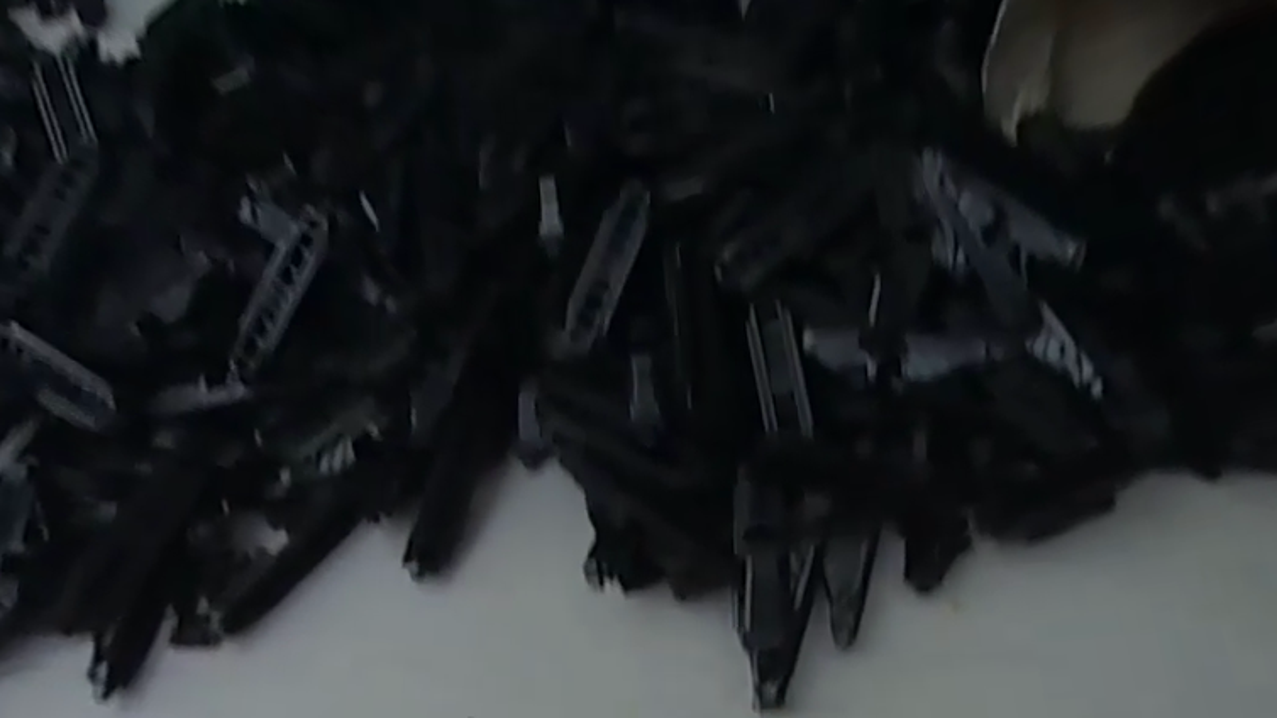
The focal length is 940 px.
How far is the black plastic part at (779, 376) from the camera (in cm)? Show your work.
Opposite edges: (766, 300), (791, 432)
Physical size ≈ 5.6 cm
Apparent size = √((791 − 766)² + (432 − 300)²) = 134 px
Depth = focal length × physical size ÷ apparent size = 940 × 5.6 ÷ 134 = 39.3 cm
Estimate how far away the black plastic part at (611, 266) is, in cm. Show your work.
Opposite edges: (641, 182), (573, 351)
Physical size ≈ 7.6 cm
Apparent size = √((641 − 573)² + (351 − 182)²) = 182 px
Depth = focal length × physical size ÷ apparent size = 940 × 7.6 ÷ 182 = 39.3 cm
